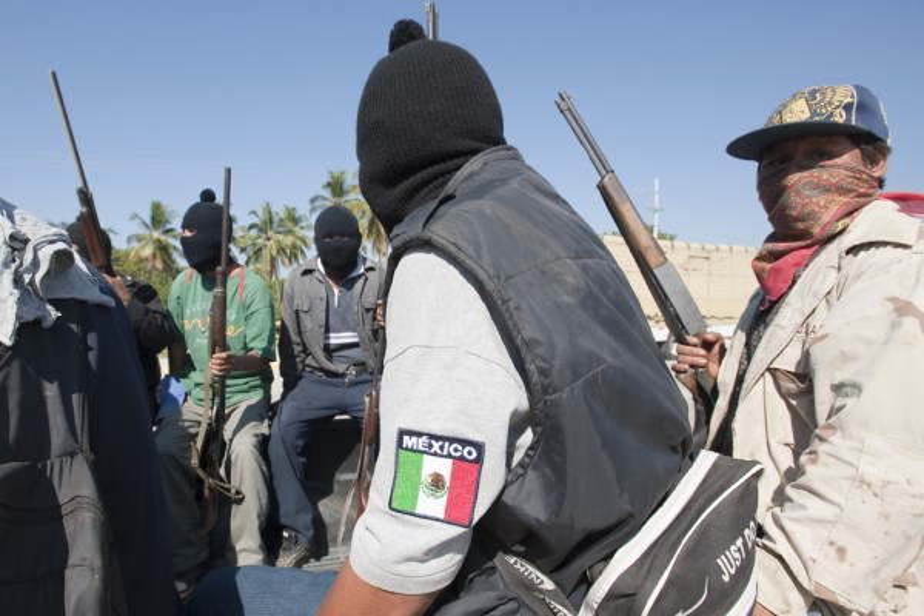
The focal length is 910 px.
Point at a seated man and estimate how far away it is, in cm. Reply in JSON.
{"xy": [319, 367], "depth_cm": 303.9}
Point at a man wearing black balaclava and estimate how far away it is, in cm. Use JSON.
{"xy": [237, 396], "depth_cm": 282.0}
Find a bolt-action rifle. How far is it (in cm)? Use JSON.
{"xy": [214, 390], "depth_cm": 269.1}
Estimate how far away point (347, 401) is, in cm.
288.3
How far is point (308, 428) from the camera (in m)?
2.763
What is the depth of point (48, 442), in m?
1.307
